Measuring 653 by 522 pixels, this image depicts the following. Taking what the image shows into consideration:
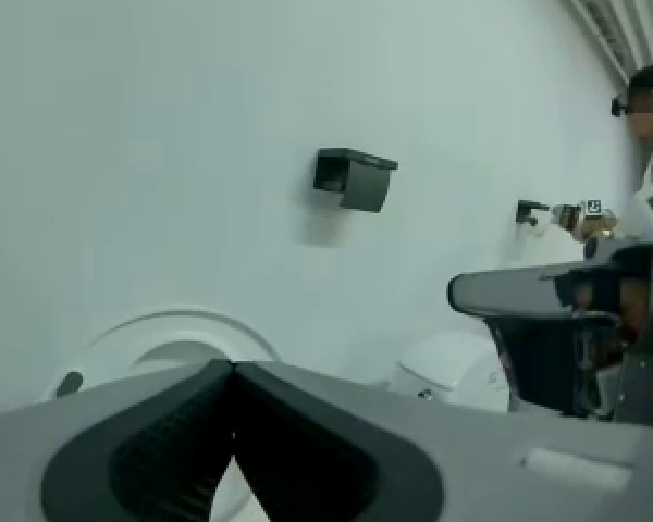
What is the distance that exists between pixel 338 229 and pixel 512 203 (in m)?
1.00

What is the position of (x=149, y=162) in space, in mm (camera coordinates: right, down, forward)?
(-349, -194, 570)

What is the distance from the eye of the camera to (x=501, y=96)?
1.27m

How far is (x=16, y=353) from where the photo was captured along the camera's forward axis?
49.7 centimetres

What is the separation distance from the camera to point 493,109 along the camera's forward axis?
1.24 meters

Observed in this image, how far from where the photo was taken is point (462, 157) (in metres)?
1.16

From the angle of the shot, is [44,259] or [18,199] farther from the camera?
[44,259]

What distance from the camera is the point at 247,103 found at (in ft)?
2.16

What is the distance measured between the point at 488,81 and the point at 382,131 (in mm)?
662

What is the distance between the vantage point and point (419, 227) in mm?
1087

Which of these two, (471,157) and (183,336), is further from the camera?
(471,157)

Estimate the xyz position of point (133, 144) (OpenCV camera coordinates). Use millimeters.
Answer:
(-372, -225, 543)

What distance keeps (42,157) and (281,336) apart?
70.5 centimetres

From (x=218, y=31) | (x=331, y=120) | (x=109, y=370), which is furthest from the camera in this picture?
(x=331, y=120)

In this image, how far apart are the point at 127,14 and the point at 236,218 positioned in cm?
50.5

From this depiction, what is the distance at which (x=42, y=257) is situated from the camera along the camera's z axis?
1.612ft

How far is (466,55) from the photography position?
1.08m
